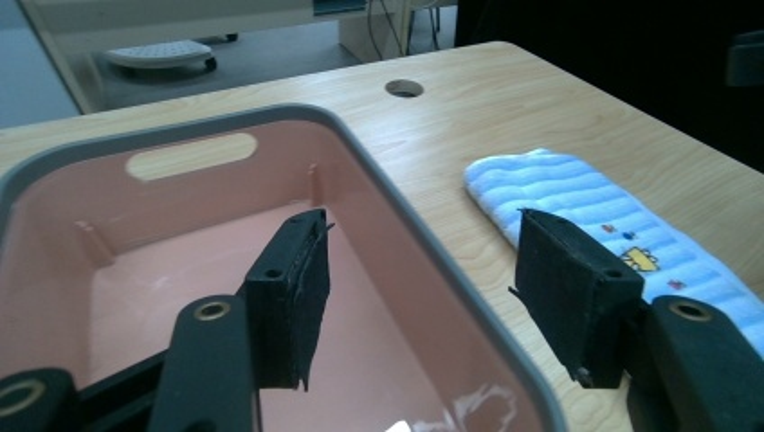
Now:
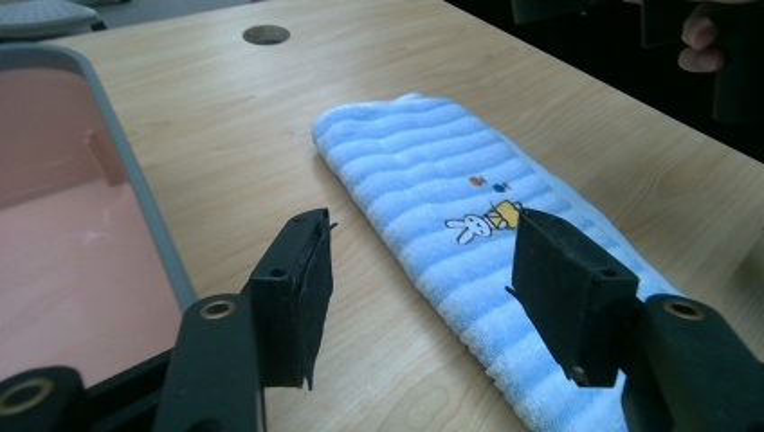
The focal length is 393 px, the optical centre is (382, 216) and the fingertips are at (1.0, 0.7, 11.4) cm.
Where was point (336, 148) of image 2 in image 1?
[489, 192]
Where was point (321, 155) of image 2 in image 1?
[472, 196]
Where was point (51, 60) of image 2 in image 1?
[307, 115]
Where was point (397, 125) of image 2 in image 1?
[535, 175]
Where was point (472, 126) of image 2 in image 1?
[598, 181]
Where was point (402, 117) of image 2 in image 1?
[538, 169]
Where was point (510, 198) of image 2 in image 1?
[639, 246]
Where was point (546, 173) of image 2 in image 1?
[668, 226]
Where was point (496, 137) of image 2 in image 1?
[620, 192]
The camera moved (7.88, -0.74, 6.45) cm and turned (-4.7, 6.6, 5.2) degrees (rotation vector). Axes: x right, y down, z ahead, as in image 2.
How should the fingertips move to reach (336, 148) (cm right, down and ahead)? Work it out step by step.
In image 1: (489, 192)
Lens distortion: small
With the camera's turn undone = (489, 192) rotated by (4.7, -6.6, -5.2) degrees = (438, 153)
Disparity in x = 438 - 336 = 102 px
Pixels from centre = 438 - 382 = 56 px
Depth = (focal length * move right - pixels from centre * move ahead) / disparity = (393 * 7.88 - 56 * 6.45) / 102 = (3096.84 - 361.2) / 102 = 2735.64 / 102 = 26.8 cm
Right of the camera = (x - centre x) * depth / focal length = (336 - 382) * 26.8 / 393 = -3.1 cm
Down from the camera = (y - centre y) * depth / focal length = (148 - 216) * 26.8 / 393 = -4.6 cm
From the fingertips = (right, down, depth) - fingertips = (-3.1, -4.6, 26.8) - (1.0, 0.7, 11.4) = (-4.1, -5.3, 15.4) cm
Between the fingers? no
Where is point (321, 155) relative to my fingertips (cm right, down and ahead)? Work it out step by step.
In image 1: (472, 196)
Lens distortion: small
With the camera's turn undone = (472, 196) rotated by (4.7, -6.6, -5.2) degrees = (422, 158)
Disparity in x = 422 - 321 = 101 px
Pixels from centre = 422 - 382 = 40 px
Depth = (focal length * move right - pixels from centre * move ahead) / disparity = (393 * 7.88 - 40 * 6.45) / 101 = (3096.84 - 258) / 101 = 2838.84 / 101 = 28.1 cm
Right of the camera = (x - centre x) * depth / focal length = (321 - 382) * 28.1 / 393 = -4.4 cm
Down from the camera = (y - centre y) * depth / focal length = (155 - 216) * 28.1 / 393 = -4.4 cm
From the fingertips = (right, down, depth) - fingertips = (-4.4, -4.4, 28.1) - (1.0, 0.7, 11.4) = (-5.4, -5.1, 16.7) cm
Between the fingers? no
